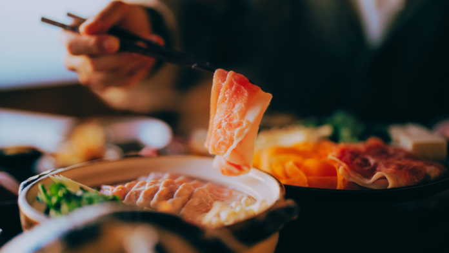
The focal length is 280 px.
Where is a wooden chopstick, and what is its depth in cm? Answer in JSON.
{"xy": [137, 49], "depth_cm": 32.6}
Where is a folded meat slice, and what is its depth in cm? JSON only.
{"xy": [382, 165], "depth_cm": 28.2}
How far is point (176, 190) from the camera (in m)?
0.24
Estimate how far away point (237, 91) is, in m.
0.25
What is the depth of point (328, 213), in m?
0.24
